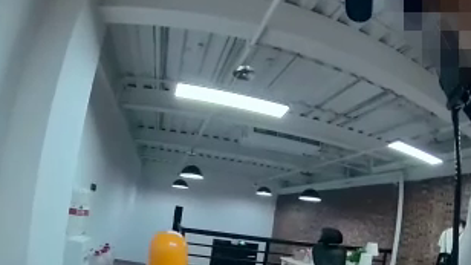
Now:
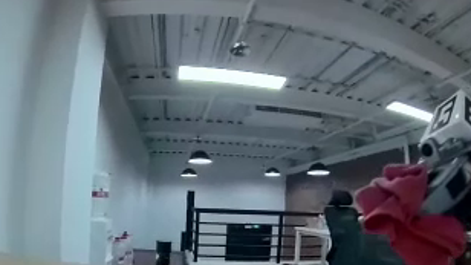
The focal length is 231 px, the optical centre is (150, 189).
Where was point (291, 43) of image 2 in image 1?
[298, 69]
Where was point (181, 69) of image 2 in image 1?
[180, 86]
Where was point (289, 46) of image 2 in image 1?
[296, 72]
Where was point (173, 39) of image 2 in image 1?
[175, 52]
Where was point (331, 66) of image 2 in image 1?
[336, 97]
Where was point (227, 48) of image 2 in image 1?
[230, 68]
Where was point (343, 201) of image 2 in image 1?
[333, 239]
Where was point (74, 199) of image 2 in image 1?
[46, 225]
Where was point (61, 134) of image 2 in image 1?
[36, 155]
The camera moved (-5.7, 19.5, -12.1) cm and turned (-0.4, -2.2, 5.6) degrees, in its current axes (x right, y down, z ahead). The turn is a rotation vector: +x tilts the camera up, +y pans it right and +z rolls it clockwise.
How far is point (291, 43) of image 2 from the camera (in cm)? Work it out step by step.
Match in image 1: (298, 69)
Lens distortion: too large to triangulate
Estimated depth ≈ 218.8 cm
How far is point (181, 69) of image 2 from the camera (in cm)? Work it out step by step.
Match in image 1: (180, 86)
Lens distortion: too large to triangulate
Estimated depth ≈ 212.0 cm
